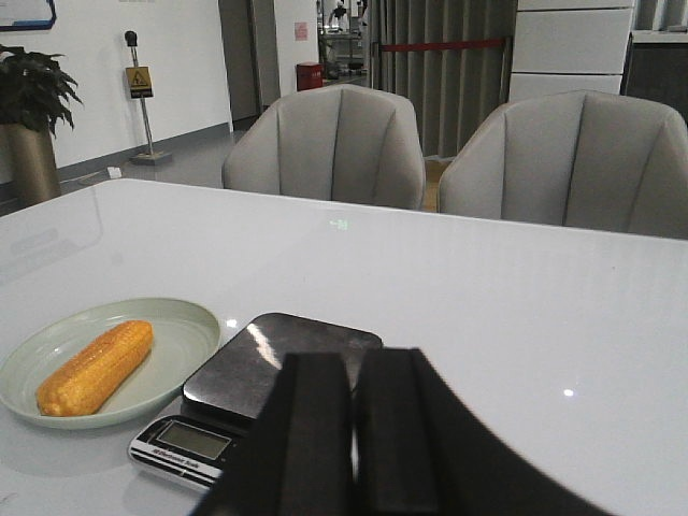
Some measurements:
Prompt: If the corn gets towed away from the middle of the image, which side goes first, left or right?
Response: Left.

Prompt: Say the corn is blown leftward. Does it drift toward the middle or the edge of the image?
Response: The edge.

